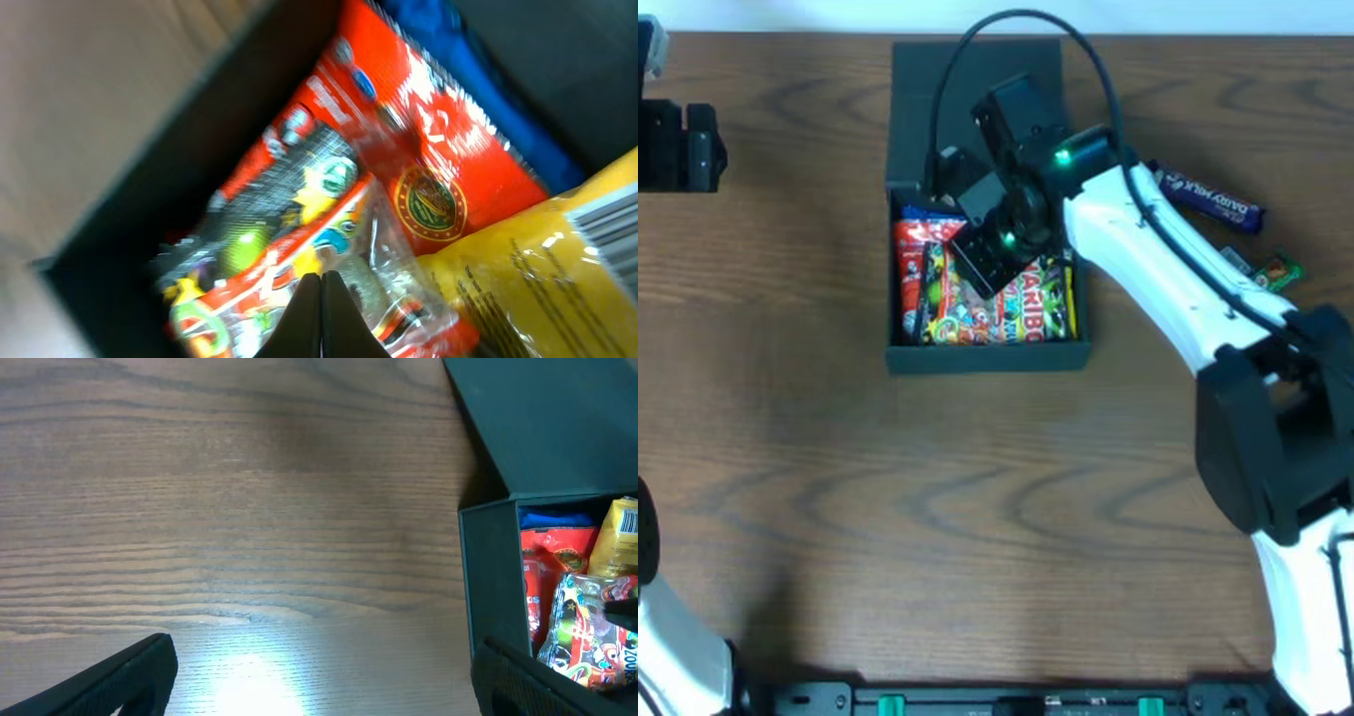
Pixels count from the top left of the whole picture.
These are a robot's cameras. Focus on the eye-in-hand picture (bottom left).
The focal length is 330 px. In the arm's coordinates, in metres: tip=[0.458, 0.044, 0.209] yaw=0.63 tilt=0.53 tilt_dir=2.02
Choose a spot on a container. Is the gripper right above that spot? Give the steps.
Container: pixel (488, 597)
Going straight down, the gripper lands at: (295, 586)
Error right in the image ≈ 0.176 m
Error up in the image ≈ -0.007 m
Image right, in the arm's axes = (cos(yaw), sin(yaw)) = (cos(0.63), sin(0.63)) = (0.808, 0.589)
Image up, in the arm's axes = (-sin(yaw), cos(yaw)) = (-0.589, 0.808)
Move = error right · image right + error up · image up = 0.176 · (0.808, 0.589) + (-0.007) · (-0.589, 0.808) = (0.146, 0.098) m
New position = tip + move = (0.458, 0.044) + (0.146, 0.098) = (0.604, 0.142) m
Length of the move = √(0.146² + 0.098²) = 0.176 m
Lined up (within 0.02 m)? 0.176 ≥ 0.02, so no
